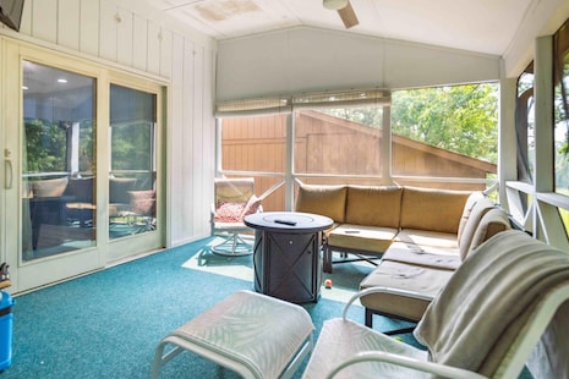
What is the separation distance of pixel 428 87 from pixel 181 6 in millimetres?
3156

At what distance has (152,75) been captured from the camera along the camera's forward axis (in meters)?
3.75

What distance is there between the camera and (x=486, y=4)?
8.38ft

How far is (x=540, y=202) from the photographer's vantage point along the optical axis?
2.44m

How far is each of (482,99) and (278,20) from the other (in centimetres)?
271

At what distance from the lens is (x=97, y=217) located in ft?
10.9

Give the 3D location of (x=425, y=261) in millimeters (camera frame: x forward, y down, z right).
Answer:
(2639, 539, 1072)

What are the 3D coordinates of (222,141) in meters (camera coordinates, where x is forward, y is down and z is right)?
(5.25, -0.81, -1.05)

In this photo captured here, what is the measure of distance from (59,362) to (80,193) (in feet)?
5.86

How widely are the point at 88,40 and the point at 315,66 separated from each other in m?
2.78

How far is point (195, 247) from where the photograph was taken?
14.2 ft

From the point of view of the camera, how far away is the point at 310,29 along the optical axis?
4411 mm

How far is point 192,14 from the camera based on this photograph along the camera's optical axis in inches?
154

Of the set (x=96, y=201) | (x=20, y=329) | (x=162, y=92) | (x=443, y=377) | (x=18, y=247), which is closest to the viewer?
(x=443, y=377)

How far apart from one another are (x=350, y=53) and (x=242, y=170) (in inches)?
92.5

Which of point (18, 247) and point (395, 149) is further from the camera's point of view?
point (395, 149)

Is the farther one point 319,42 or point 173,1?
point 319,42

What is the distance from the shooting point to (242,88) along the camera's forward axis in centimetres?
486

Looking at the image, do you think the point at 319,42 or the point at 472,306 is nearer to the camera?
the point at 472,306

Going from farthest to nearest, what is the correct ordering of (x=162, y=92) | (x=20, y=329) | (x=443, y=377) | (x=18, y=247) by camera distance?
1. (x=162, y=92)
2. (x=18, y=247)
3. (x=20, y=329)
4. (x=443, y=377)

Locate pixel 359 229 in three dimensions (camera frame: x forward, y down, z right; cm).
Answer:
(370, 42, 81)

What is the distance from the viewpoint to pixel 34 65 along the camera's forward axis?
2.69 m

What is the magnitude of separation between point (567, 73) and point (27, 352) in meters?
3.73
